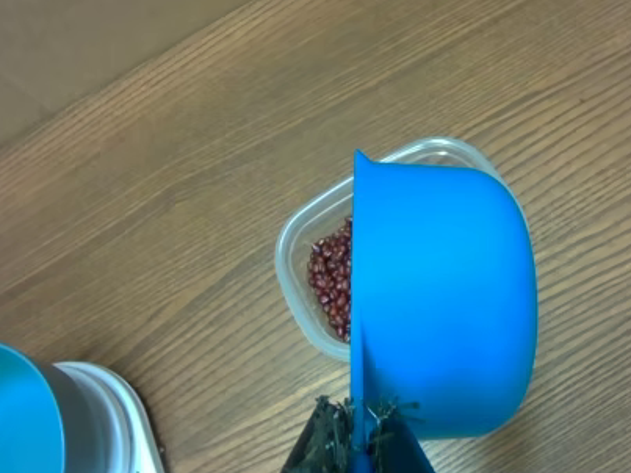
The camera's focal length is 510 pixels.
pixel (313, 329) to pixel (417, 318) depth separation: 22 cm.
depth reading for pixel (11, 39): 48 cm.
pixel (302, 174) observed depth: 45 cm.
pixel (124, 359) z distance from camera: 44 cm.
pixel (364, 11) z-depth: 49 cm.
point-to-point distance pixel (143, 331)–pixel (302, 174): 19 cm.
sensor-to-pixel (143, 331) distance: 44 cm.
